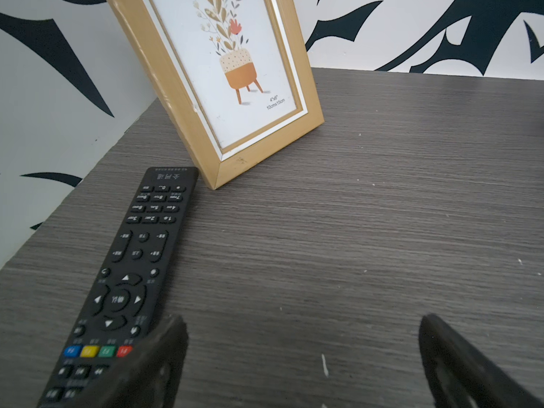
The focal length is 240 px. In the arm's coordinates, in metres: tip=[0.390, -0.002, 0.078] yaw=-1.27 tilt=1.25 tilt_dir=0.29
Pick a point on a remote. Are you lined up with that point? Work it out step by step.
Remote: pixel (125, 277)
Spot straight below the gripper: (298, 367)
Offset right in the image ≈ -0.111 m
Offset up in the image ≈ 0.044 m
Image right, in the arm's axes = (cos(yaw), sin(yaw)) = (cos(-1.27), sin(-1.27)) = (0.296, -0.955)
Image up, in the arm's axes = (-sin(yaw), cos(yaw)) = (0.955, 0.296)
Move = offset right × image right + offset up × image up = -0.111 × (0.296, -0.955) + 0.044 × (0.955, 0.296) = (0.009, 0.119) m
Target = tip + move = (0.390, -0.002) + (0.009, 0.119) = (0.399, 0.117) m
Distance to move = √(0.009² + 0.119²) = 0.119 m
Lined up (within 0.02 m)? 0.119 ≥ 0.02, so no
